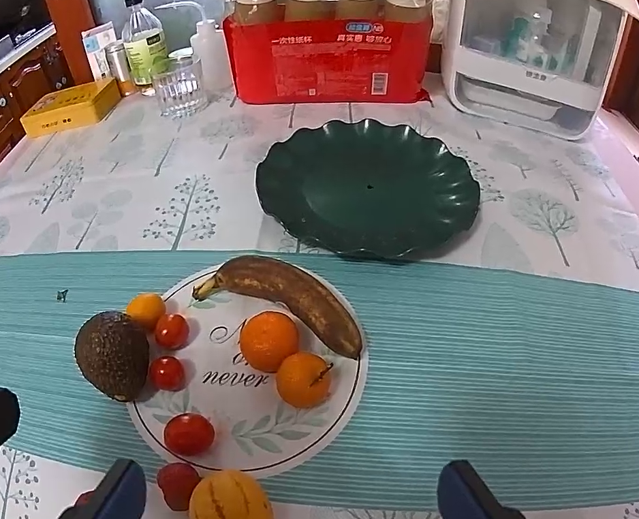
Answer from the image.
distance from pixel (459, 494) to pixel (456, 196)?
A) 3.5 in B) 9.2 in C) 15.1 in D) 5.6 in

C

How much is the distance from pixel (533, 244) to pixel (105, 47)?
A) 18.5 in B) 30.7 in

B

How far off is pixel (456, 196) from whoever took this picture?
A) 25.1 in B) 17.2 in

B

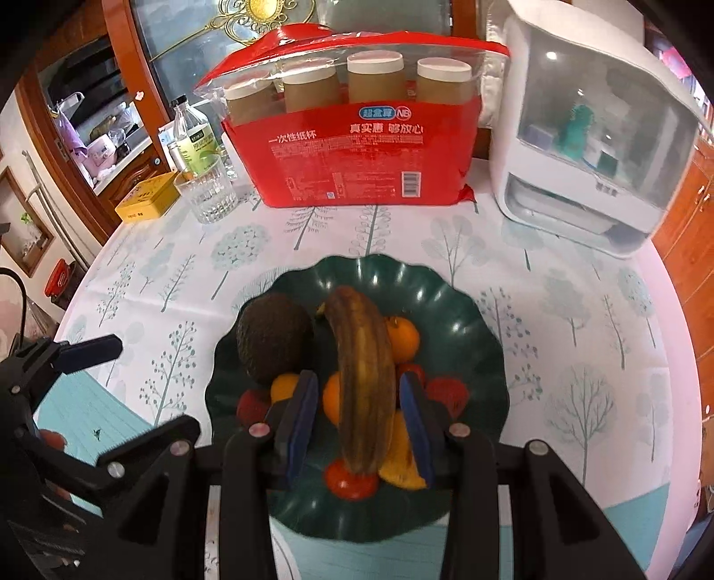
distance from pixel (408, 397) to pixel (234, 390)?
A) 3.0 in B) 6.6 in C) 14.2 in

B

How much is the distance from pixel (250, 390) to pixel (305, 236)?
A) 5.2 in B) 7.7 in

B

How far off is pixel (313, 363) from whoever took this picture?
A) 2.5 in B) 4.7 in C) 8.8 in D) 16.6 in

C

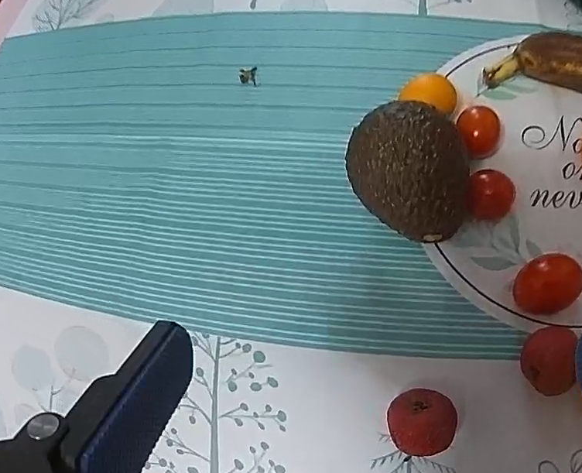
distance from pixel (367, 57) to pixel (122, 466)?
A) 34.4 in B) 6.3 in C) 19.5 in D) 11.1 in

D

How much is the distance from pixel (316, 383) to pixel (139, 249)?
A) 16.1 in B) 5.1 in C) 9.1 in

B

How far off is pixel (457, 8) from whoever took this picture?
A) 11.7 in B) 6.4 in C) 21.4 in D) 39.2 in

A

